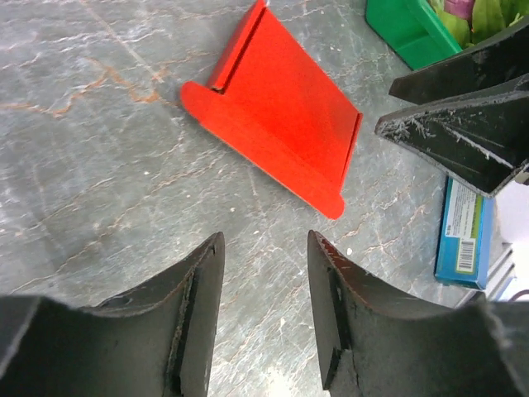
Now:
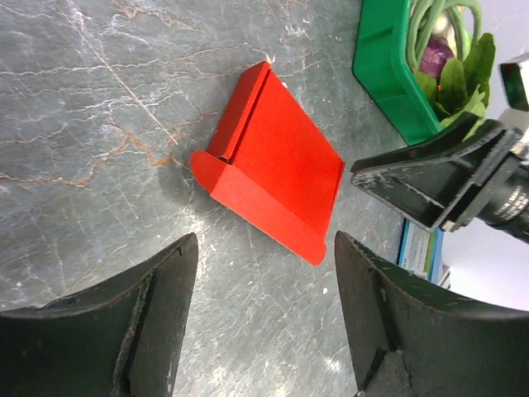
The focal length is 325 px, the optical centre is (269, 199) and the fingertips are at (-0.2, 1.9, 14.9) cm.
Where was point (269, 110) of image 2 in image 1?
[267, 48]
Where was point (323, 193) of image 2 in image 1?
[337, 143]
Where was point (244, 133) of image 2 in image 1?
[237, 66]
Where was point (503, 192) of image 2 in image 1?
out of view
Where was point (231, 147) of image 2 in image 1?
[222, 77]
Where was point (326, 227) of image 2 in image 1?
[343, 180]
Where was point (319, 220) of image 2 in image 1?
[334, 171]
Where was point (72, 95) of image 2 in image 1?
[44, 26]
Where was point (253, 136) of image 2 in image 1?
[248, 71]
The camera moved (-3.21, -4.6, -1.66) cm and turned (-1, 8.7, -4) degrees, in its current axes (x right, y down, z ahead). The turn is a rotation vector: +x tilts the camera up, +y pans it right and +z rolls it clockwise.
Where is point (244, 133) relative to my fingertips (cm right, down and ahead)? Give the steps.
Same point in image 1: (237, 66)
Lens distortion: small
Corrected for the turn = (237, 66) rotated by (1, -8.7, 4) degrees = (196, 52)
Parallax in y = 52 - 133 = -81 px
Pixels from centre = 52 - 199 = -147 px
Depth = (focal length × move down - pixels from centre × move ahead) / parallax = (325 × (-4.6) - (-147) × (-1.66)) / (-81) = (-1495 - 244.02) / (-81) = -1739.02 / (-81) = 21.5 cm
Right of the camera = (x - centre x) × depth / focal length = (244 - 269) × 21.5 / 325 = -1.7 cm
Down from the camera = (y - centre y) × depth / focal length = (133 - 199) × 21.5 / 325 = -4.4 cm
Offset = (right, down, depth) - fingertips = (-1.7, -4.4, 21.5) - (-0.2, 1.9, 14.9) = (-1.5, -6.3, 6.6) cm
Between the fingers? no
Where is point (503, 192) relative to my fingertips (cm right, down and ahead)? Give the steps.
Same point in image 1: out of view, so can't triangulate
Depth ≈ 26.3 cm
Right of the camera ≈ 19.2 cm
Down from the camera ≈ -0.6 cm
Offset = (right, down, depth) - fingertips = (19.2, -0.6, 26.3) - (-0.2, 1.9, 14.9) = (19.4, -2.5, 11.4) cm
Between the fingers? no
